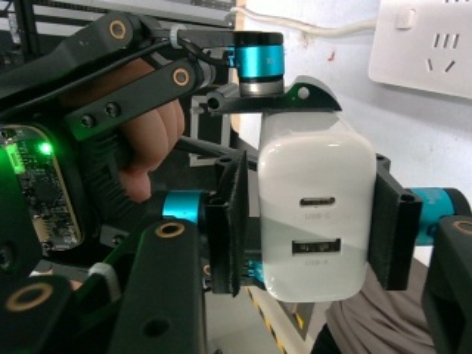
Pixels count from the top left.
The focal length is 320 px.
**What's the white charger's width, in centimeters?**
around 3.4cm

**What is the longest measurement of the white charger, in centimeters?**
around 6.6cm

